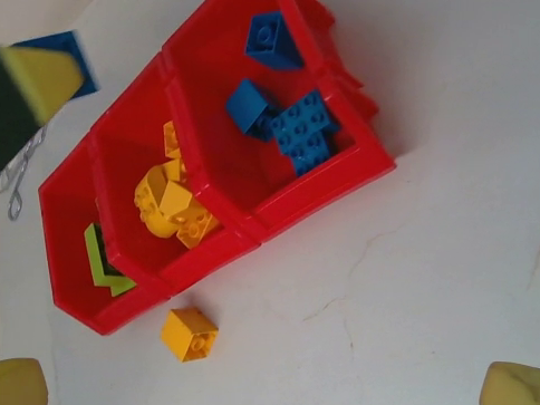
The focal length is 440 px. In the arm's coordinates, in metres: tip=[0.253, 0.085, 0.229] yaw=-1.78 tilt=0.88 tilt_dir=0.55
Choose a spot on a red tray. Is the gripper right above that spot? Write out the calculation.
Red tray: pixel (241, 177)
Going straight down, the gripper lands at: (495, 318)
Offset right in the picture ~ -0.166 m
Offset up in the picture ~ 0.102 m
Picture right, in the arm's axes = (cos(yaw), sin(yaw)) = (cos(-1.78), sin(-1.78)) = (-0.208, -0.978)
Picture up, in the arm's axes = (-sin(yaw), cos(yaw)) = (0.978, -0.208)
Move = offset right * picture right + offset up * picture up = -0.166 * (-0.208, -0.978) + 0.102 * (0.978, -0.208) = (0.134, 0.141) m
Target = tip + move = (0.253, 0.085) + (0.134, 0.141) = (0.387, 0.226) m
Distance to move = sqrt(0.134**2 + 0.141**2) = 0.195 m
Lined up (within 0.02 m)? 0.195 >= 0.02, so no
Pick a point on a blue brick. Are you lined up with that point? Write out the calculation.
Blue brick: pixel (271, 46)
Going straight down, the gripper lands at: (495, 318)
Offset right in the picture ~ -0.139 m
Offset up in the picture ~ 0.205 m
Picture right, in the arm's axes = (cos(yaw), sin(yaw)) = (cos(-1.78), sin(-1.78)) = (-0.208, -0.978)
Picture up, in the arm's axes = (-sin(yaw), cos(yaw)) = (0.978, -0.208)
Move = offset right * picture right + offset up * picture up = -0.139 * (-0.208, -0.978) + 0.205 * (0.978, -0.208) = (0.229, 0.093) m
Target = tip + move = (0.253, 0.085) + (0.229, 0.093) = (0.482, 0.178) m
Distance to move = sqrt(0.229**2 + 0.093**2) = 0.247 m
Lined up (within 0.02 m)? 0.247 >= 0.02, so no
